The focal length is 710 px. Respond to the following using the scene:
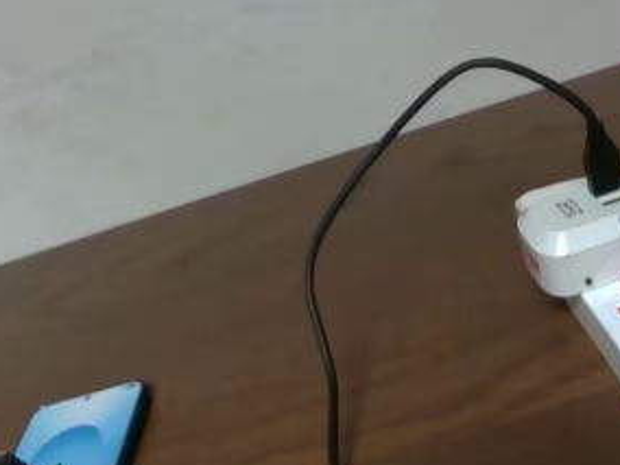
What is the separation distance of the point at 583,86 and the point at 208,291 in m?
0.357

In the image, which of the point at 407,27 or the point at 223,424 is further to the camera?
the point at 407,27

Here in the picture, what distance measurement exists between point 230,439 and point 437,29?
38.1 centimetres

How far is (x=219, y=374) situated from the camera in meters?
0.417

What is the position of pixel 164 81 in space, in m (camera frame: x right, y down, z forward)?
(-0.118, -0.123, 0.593)

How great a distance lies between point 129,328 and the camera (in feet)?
1.620

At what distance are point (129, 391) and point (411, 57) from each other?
354 mm

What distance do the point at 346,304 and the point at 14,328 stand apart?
0.271 m

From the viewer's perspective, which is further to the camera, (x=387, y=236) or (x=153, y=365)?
(x=387, y=236)

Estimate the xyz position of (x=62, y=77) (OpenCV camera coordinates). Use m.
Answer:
(-0.198, -0.125, 0.587)

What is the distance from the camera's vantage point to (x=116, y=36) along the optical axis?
22.62 inches

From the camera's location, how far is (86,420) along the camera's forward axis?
0.407 metres

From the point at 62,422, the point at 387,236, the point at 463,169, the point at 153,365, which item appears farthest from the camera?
the point at 463,169

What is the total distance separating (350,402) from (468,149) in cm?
27.3

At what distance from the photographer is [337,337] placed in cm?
40.9

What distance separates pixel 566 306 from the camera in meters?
0.363

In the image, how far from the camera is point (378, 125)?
24.45 inches

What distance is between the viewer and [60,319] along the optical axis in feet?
1.769

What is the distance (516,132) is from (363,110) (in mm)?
133

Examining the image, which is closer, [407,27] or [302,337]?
[302,337]

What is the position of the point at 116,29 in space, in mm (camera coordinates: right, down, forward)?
(-151, -160, 572)

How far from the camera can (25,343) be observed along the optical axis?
0.524 meters

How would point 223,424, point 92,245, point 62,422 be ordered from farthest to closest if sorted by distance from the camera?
point 92,245, point 62,422, point 223,424
